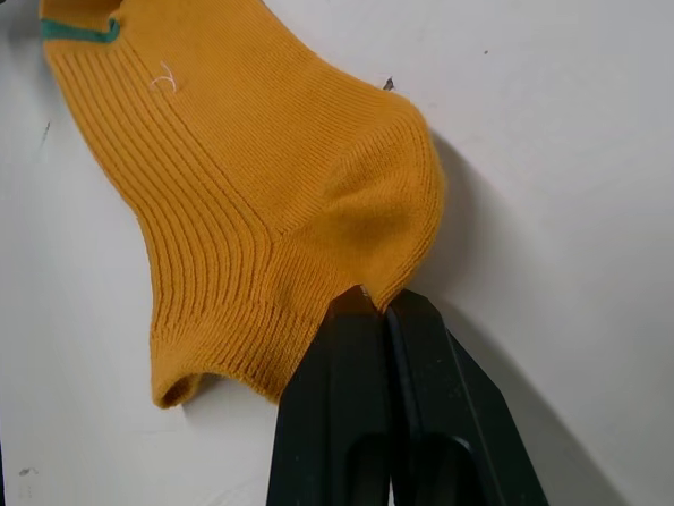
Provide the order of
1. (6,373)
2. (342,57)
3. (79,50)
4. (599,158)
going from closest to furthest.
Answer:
(599,158)
(342,57)
(6,373)
(79,50)

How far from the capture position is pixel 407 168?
9.2 cm

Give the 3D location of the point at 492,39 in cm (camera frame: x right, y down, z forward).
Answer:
(3.7, -5.1, 10.4)

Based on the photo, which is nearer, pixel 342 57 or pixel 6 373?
pixel 342 57

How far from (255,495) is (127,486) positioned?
39mm

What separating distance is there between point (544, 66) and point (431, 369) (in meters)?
0.073

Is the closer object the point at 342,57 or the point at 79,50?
the point at 342,57

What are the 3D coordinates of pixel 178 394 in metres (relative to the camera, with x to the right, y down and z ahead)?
(-0.038, 0.034, 0.107)

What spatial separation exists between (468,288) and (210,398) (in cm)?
6.4

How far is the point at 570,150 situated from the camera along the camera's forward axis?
0.295ft

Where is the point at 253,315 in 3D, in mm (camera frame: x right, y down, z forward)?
(-19, 14, 100)

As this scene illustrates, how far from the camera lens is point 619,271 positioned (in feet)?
0.265

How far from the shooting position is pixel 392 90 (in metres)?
0.109

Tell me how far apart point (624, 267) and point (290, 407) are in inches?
2.55

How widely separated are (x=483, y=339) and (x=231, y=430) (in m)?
0.059

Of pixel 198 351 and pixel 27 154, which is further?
pixel 27 154

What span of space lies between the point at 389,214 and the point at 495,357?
0.114 ft

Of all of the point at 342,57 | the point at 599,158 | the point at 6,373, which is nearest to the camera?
the point at 599,158

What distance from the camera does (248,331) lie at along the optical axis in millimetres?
98

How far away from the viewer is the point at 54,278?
0.147 metres

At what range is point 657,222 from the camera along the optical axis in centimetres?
8.0

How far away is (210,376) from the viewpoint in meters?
0.106

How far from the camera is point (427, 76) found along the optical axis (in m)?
0.107
